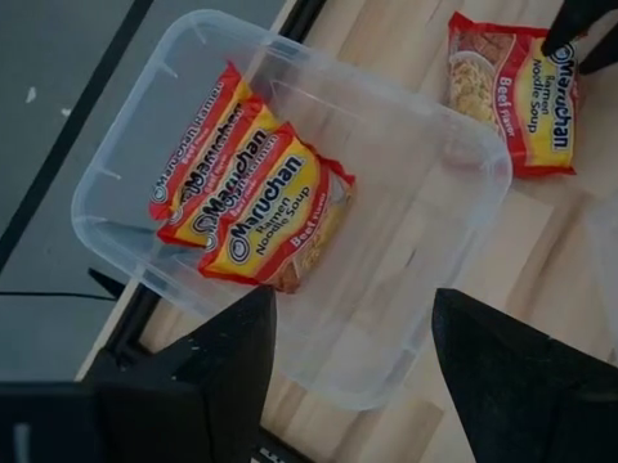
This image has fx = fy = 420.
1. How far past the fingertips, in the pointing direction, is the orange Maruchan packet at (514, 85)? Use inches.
Close to 11.6 in.
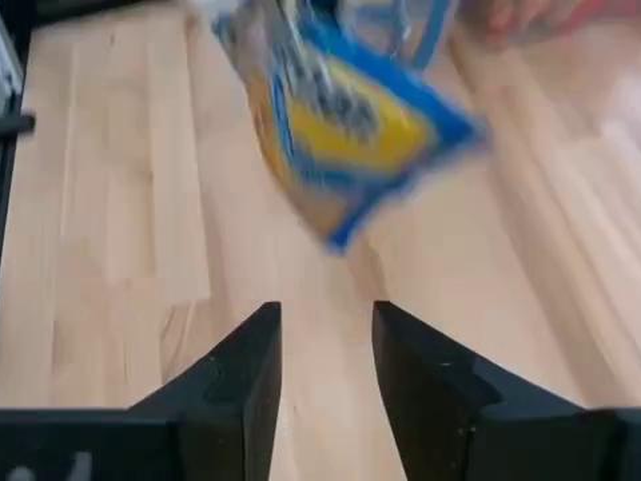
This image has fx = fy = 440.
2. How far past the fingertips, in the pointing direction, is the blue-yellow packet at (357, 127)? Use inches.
Close to 2.4 in.
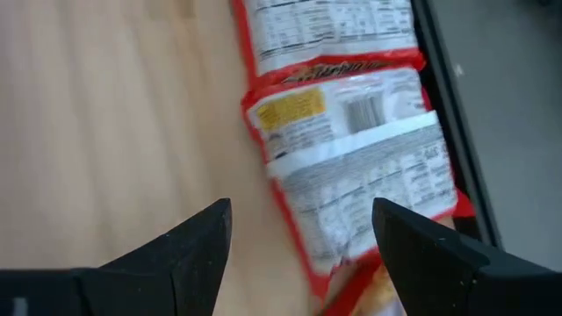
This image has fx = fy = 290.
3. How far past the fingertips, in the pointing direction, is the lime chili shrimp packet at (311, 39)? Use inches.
Close to 3.2 in.
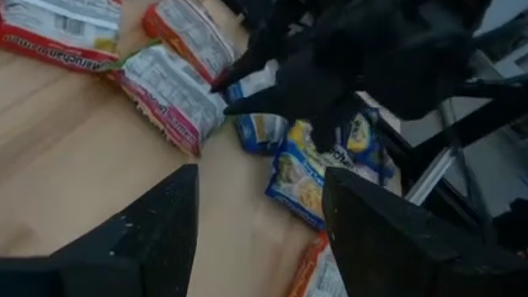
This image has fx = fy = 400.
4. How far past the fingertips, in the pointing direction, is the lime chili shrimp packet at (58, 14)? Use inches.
Close to 12.3 in.
